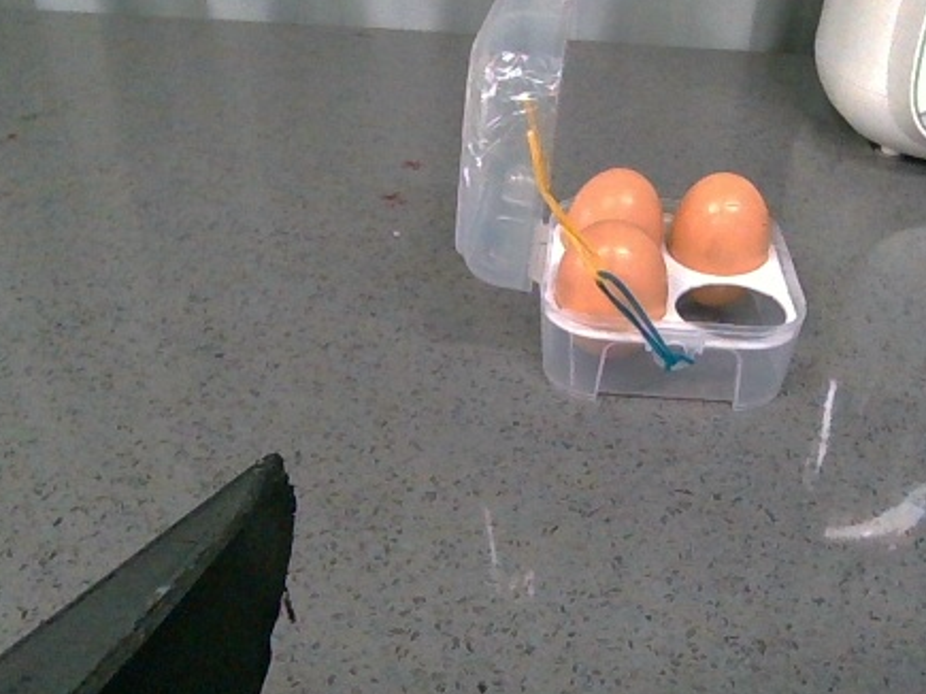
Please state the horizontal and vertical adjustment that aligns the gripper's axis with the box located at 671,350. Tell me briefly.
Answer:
Go 30 mm to the right and 95 mm down.
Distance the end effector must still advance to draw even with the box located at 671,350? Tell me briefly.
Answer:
That'd be 178 mm.
